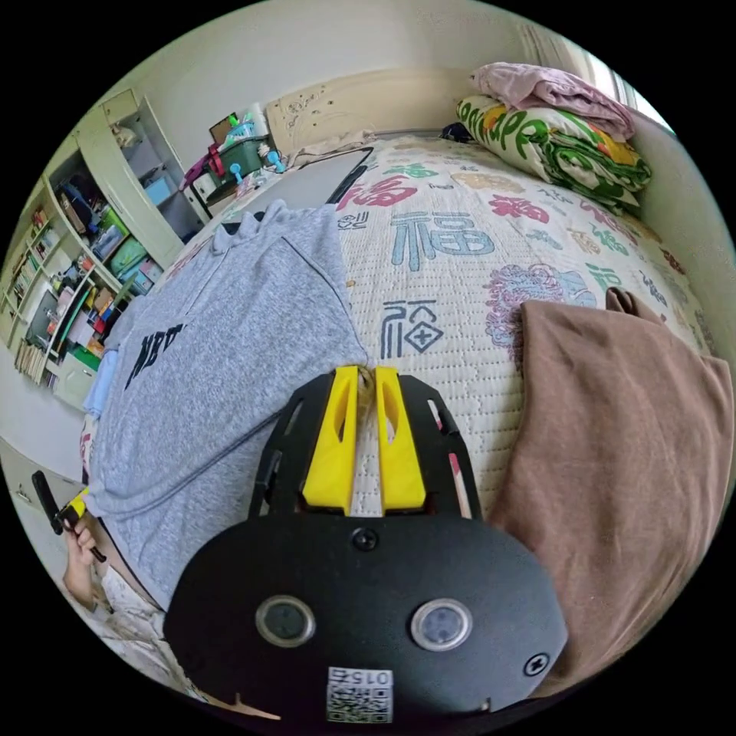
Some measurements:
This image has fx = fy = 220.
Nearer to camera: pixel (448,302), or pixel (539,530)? When pixel (448,302) and pixel (539,530) are compared by distance to the camera, the closer is pixel (539,530).
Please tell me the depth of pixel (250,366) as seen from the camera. Pixel (250,366) is at a depth of 0.20 m.
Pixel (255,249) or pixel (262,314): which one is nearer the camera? Looking at pixel (255,249) and pixel (262,314), what sits nearer the lens is pixel (262,314).
